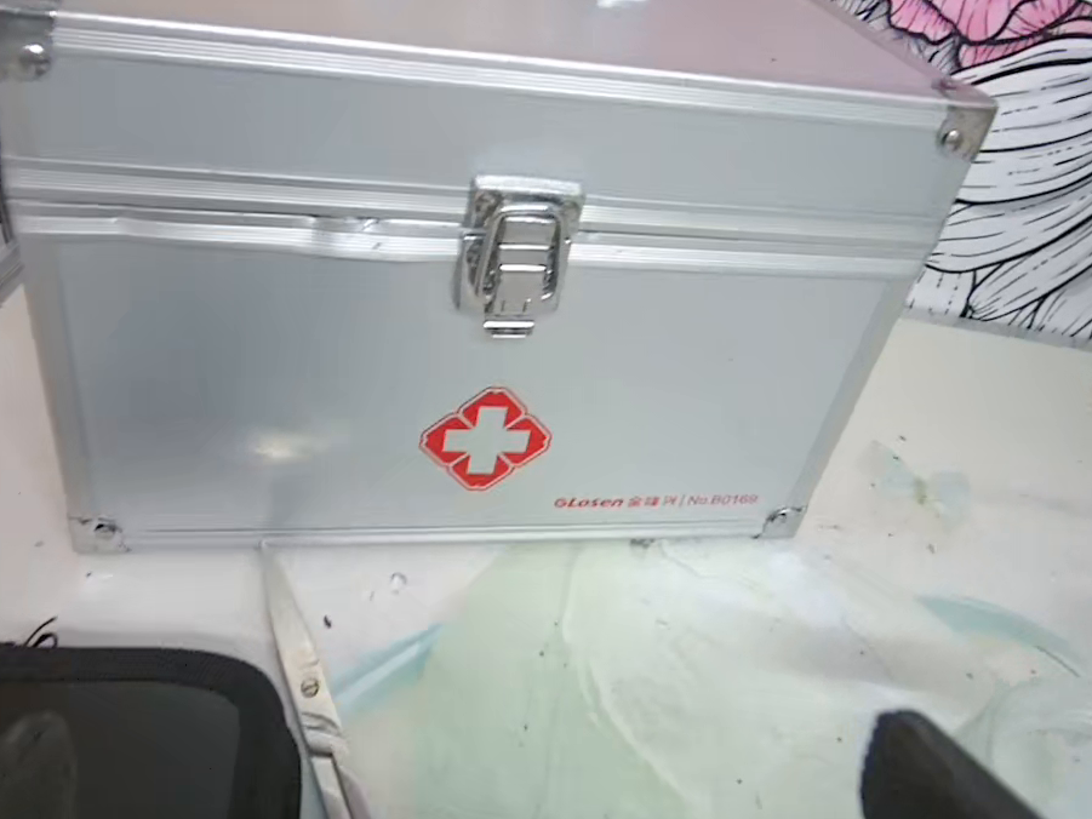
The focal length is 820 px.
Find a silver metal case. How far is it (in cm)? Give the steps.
Pixel: (462, 256)
Endpoints: (12, 216), (952, 195)
Size in the image = √((952 − 12)² + (216 − 195)²) = 940 px
Actual size ≈ 24.0 cm
Distance = focal length × actual size / size in the image = 820 × 24.0 / 940 = 20.9 cm
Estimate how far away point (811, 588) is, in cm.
28.3
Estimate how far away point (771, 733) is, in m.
0.236
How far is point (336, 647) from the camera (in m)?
0.239
